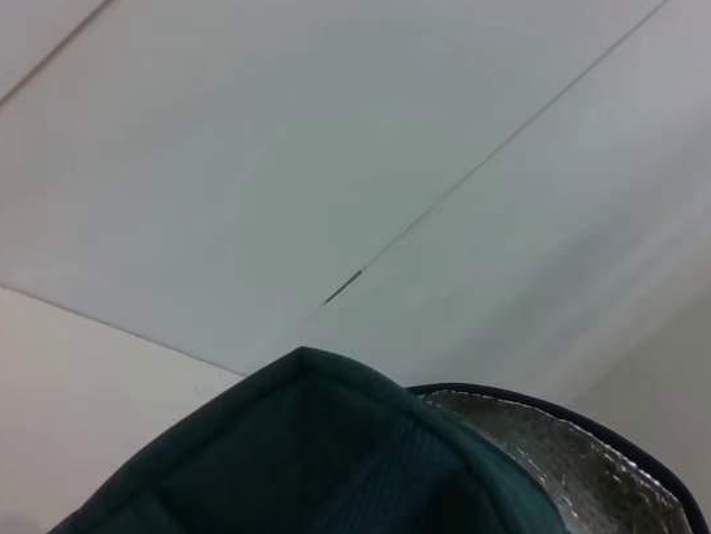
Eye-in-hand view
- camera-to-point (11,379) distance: 16.0in.
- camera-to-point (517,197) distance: 31.1in.
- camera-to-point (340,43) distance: 19.0in.
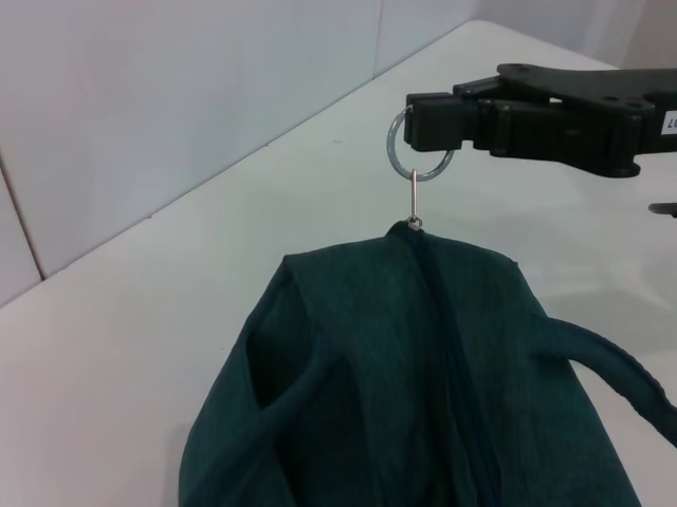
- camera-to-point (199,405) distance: 15.3in.
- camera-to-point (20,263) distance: 16.7in.
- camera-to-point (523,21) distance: 36.2in.
